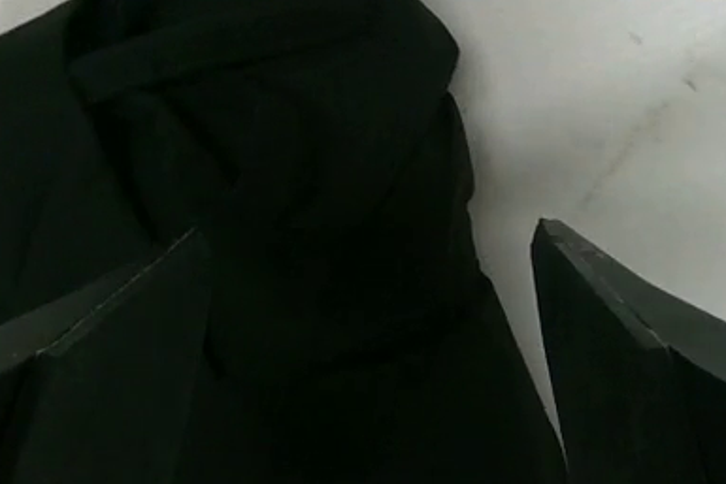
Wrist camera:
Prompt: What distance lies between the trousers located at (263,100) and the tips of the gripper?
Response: 0.074 m.

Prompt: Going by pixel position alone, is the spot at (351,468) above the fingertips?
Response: No.

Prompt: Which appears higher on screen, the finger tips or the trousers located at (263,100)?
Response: The trousers located at (263,100).

